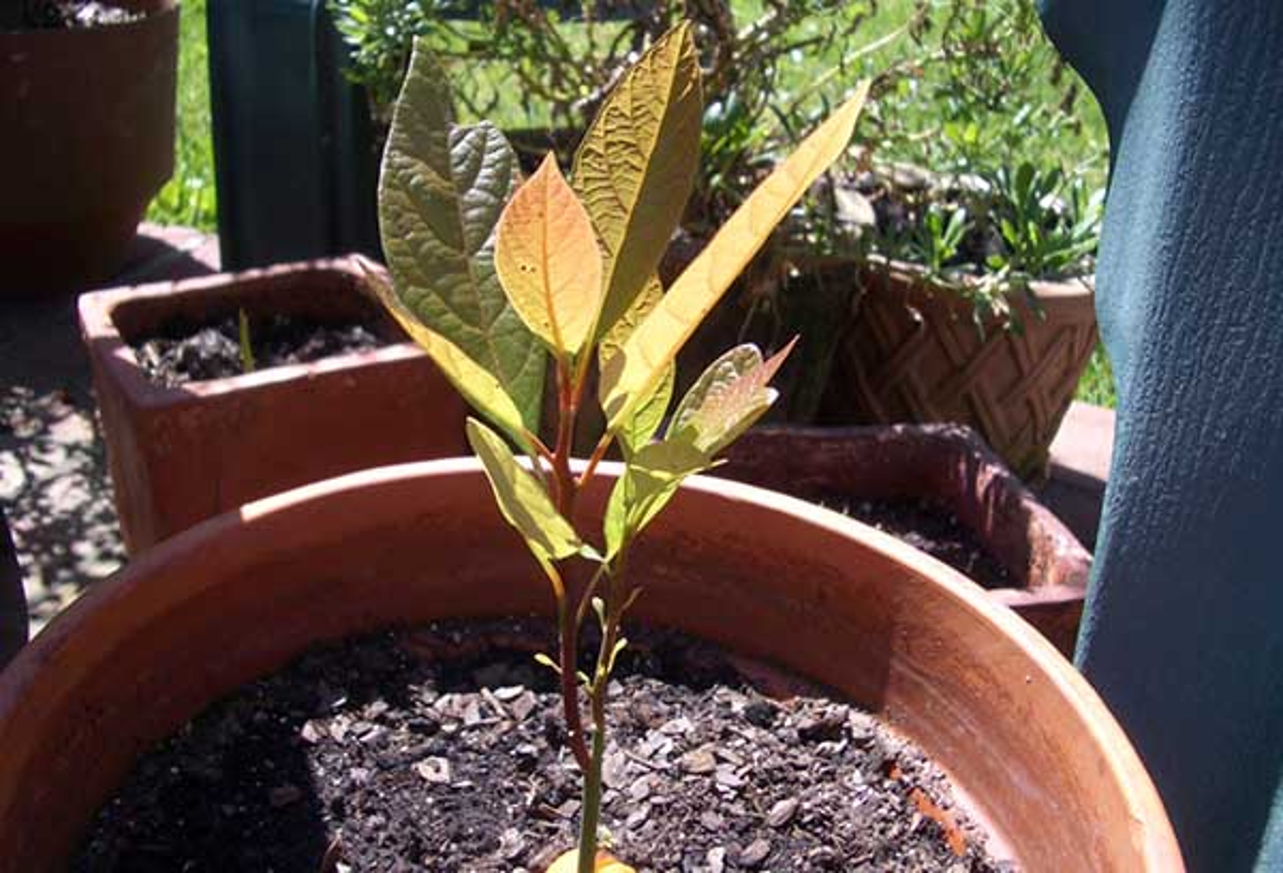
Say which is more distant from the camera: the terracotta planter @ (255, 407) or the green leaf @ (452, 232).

The terracotta planter

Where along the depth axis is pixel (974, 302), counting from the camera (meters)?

1.489 meters

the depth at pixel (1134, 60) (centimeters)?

84.9 centimeters

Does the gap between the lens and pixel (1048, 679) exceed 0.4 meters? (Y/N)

Y

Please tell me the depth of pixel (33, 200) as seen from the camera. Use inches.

78.7 inches

